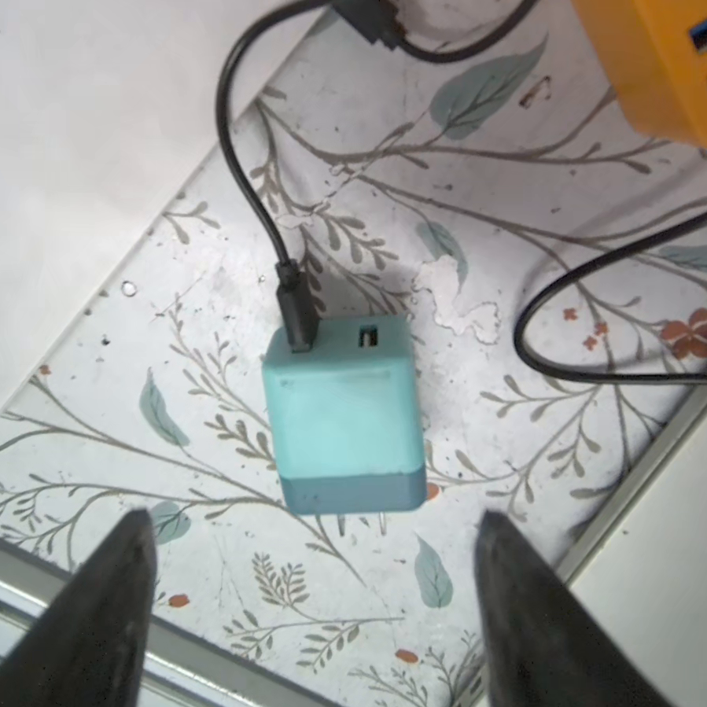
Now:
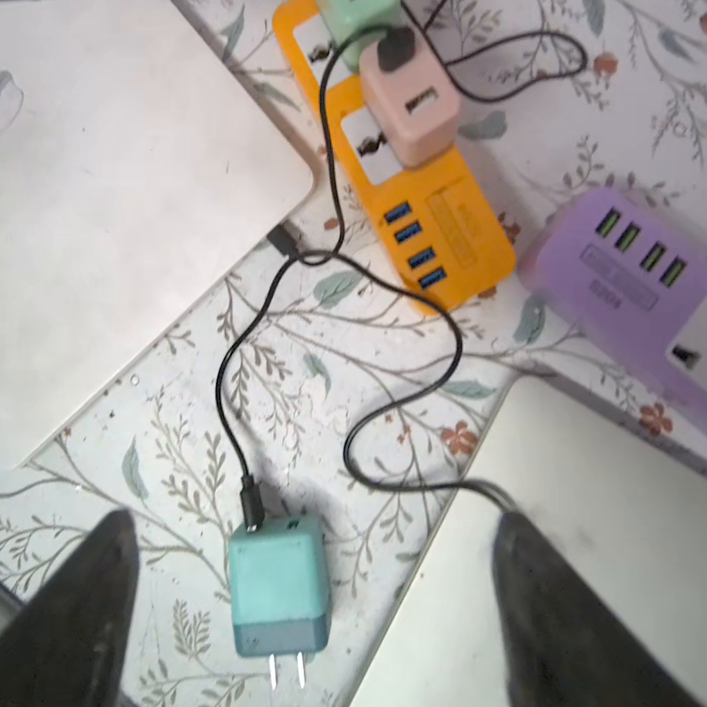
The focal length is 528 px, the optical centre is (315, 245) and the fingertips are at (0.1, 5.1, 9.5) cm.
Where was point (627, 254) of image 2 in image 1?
out of view
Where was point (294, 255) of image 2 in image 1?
[391, 38]
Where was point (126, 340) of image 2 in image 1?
[97, 237]
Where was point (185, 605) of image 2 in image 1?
[269, 558]
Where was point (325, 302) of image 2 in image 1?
[455, 126]
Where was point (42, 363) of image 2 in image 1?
out of view
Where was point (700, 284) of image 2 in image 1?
out of view
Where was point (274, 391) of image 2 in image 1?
[367, 287]
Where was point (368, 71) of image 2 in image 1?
out of view
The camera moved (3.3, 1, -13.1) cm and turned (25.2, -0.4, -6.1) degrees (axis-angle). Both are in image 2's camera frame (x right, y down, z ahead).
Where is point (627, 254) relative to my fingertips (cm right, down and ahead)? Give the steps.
In image 1: out of view, so can't triangulate
Estimated depth ≈ 22.6 cm
Right of the camera = (x − centre x) × depth ÷ focal length = (627 − 315) × 22.6 ÷ 528 = 13.4 cm
Down from the camera = (y − centre y) × depth ÷ focal length = (254 − 245) × 22.6 ÷ 528 = 0.4 cm
From the fingertips = (right, down, depth) − fingertips = (13.4, 0.4, 22.6) − (0.1, 5.1, 9.5) = (13.3, -4.7, 13.1) cm
Between the fingers? no
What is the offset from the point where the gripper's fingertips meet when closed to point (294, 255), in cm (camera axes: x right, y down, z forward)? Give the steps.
In image 1: (391, 38)
Lens distortion: small
Corrected for the turn = (391, 38) rotated by (-25.2, 0.4, 6.1) degrees = (398, 288)
Disparity in x = 398 − 294 = 104 px
Pixels from centre = 398 − 315 = 83 px
Depth = (focal length × move right − pixels from centre × move ahead) ÷ disparity = (528 × 3.3 − 83 × (-13.1)) ÷ 104 = (1742.4 − (-1087.3)) ÷ 104 = 2829.7 ÷ 104 = 27.2 cm
Right of the camera = (x − centre x) × depth ÷ focal length = (294 − 315) × 27.2 ÷ 528 = -1.1 cm
Down from the camera = (y − centre y) × depth ÷ focal length = (255 − 245) × 27.2 ÷ 528 = 0.5 cm
From the fingertips = (right, down, depth) − fingertips = (-1.1, 0.5, 27.2) − (0.1, 5.1, 9.5) = (-1.2, -4.6, 17.7) cm
Between the fingers? no
